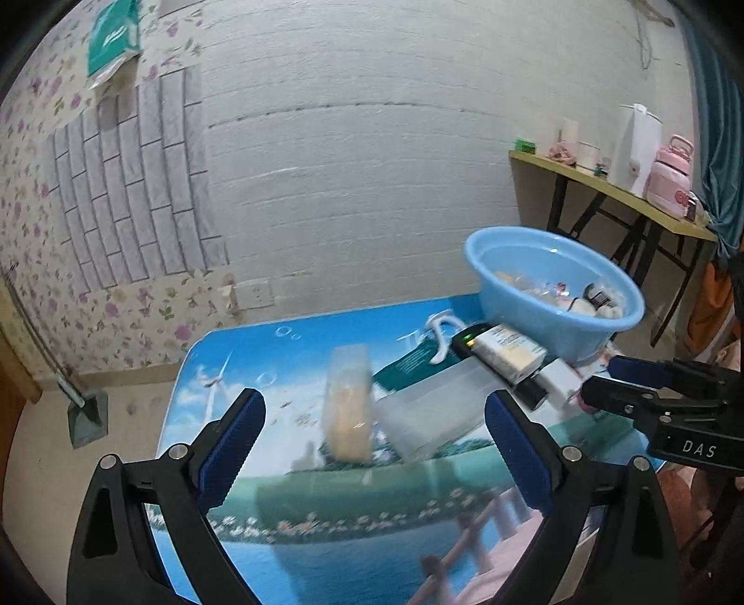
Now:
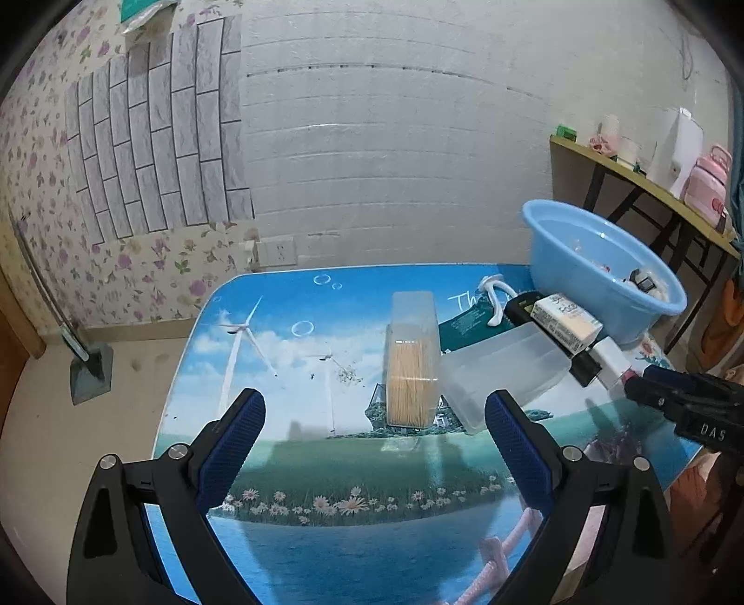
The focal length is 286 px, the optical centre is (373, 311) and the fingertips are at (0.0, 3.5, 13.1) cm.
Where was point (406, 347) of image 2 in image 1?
[346, 395]
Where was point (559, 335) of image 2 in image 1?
[498, 368]
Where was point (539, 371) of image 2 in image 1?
[476, 404]
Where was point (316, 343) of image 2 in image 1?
[278, 392]
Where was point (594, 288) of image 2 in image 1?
[538, 316]
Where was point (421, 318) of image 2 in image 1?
[357, 368]
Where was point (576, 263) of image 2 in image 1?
[514, 296]
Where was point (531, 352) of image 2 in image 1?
[468, 387]
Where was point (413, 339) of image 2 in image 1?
[352, 388]
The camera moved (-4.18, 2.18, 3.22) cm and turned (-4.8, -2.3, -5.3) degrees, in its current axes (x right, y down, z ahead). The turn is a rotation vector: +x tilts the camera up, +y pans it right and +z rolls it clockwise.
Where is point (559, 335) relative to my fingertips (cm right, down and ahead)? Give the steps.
Match in image 1: (498, 368)
Lens distortion: too large to triangulate
Depth ≈ 21.8 cm
Right of the camera ≈ 16.8 cm
Down from the camera ≈ 2.2 cm
From the fingertips = (right, down, depth) − fingertips = (16.8, 2.2, 21.8) − (0.0, 3.5, 13.1) = (16.8, -1.3, 8.7) cm
Would the fingertips close on that exact spot? no
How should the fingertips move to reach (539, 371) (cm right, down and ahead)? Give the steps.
Match in image 1: (476, 404)
Lens distortion: too large to triangulate
Depth ≈ 19.1 cm
Right of the camera ≈ 12.9 cm
Down from the camera ≈ 4.7 cm
From the fingertips = (right, down, depth) − fingertips = (12.9, 4.7, 19.1) − (0.0, 3.5, 13.1) = (12.9, 1.2, 6.0) cm
Would the fingertips close on that exact spot? no
